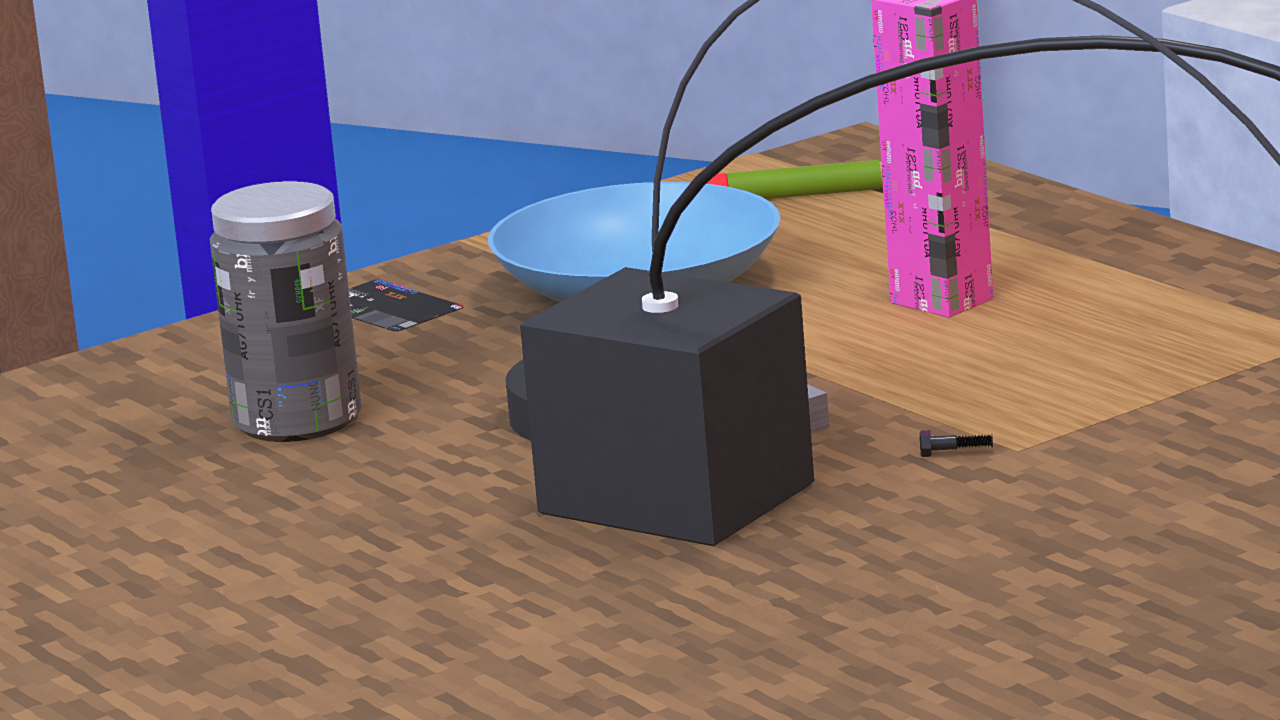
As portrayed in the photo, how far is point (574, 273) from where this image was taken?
270.2cm

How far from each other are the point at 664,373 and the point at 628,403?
32 mm

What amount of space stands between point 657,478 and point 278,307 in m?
0.275

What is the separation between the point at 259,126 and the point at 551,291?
5.127 feet

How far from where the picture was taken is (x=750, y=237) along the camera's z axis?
2686 mm

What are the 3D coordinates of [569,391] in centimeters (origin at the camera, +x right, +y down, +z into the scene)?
(-3.7, 1.6, 230.8)

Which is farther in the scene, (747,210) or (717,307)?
(747,210)

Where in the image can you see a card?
(395, 305)

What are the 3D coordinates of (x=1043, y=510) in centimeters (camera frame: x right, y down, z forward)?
(20.9, 7.8, 229.8)

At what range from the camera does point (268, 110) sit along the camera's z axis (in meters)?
4.138

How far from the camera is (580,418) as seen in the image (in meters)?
2.309

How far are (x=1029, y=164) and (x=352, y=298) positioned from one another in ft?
9.121

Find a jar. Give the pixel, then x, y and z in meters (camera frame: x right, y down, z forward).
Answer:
(284, 311), at (-0.196, -0.027, 2.450)

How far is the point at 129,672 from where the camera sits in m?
2.196

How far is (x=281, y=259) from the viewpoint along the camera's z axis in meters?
2.439

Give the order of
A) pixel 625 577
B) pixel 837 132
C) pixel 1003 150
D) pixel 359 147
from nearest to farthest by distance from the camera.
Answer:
1. pixel 625 577
2. pixel 837 132
3. pixel 1003 150
4. pixel 359 147

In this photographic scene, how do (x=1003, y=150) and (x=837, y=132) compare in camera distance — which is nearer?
(x=837, y=132)

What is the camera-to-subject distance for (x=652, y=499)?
7.543 ft

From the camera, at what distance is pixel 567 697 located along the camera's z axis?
2125mm
